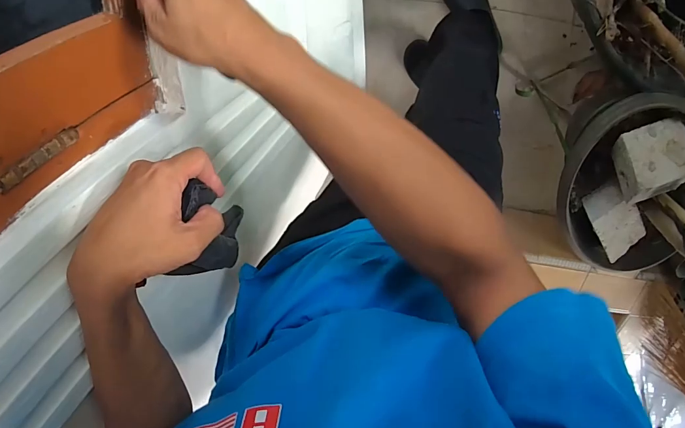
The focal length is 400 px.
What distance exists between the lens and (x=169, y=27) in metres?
0.233

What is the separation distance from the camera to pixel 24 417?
21.0 centimetres

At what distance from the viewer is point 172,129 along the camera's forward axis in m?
0.348

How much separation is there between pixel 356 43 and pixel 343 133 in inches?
21.37

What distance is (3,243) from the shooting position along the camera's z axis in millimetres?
196

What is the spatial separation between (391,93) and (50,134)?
0.973 m

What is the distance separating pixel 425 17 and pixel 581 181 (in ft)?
1.881

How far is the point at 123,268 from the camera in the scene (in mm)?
232

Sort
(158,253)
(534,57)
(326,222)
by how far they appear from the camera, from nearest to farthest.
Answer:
1. (158,253)
2. (326,222)
3. (534,57)

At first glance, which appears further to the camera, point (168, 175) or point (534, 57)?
point (534, 57)

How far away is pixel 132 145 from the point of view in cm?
30.9

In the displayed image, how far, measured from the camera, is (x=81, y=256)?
0.232m

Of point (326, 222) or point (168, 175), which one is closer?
point (168, 175)

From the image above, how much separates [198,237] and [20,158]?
0.143 m

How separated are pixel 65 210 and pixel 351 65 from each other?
2.010ft

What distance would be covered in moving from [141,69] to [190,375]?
38.4 cm

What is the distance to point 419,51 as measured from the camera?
3.059 feet

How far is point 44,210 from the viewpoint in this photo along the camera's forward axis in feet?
0.751

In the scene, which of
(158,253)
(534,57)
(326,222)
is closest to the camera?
(158,253)

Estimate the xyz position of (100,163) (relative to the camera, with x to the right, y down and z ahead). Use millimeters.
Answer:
(-193, -41, 281)

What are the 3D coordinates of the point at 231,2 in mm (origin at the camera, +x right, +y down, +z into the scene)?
(-70, -146, 241)

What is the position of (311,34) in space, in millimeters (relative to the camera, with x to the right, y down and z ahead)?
(-40, -294, 617)

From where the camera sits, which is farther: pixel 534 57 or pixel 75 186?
pixel 534 57
